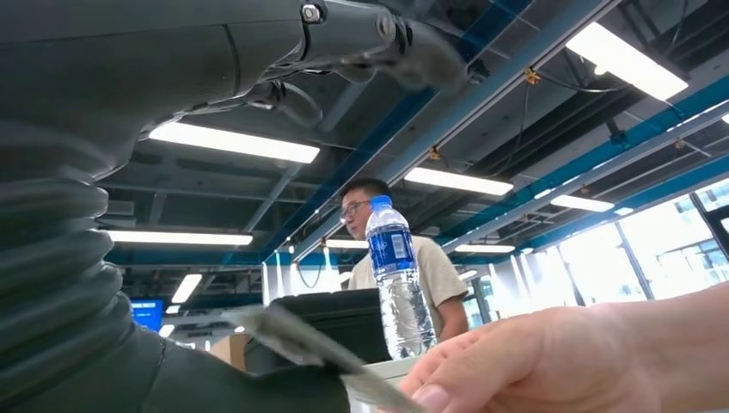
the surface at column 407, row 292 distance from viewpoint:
0.476 m
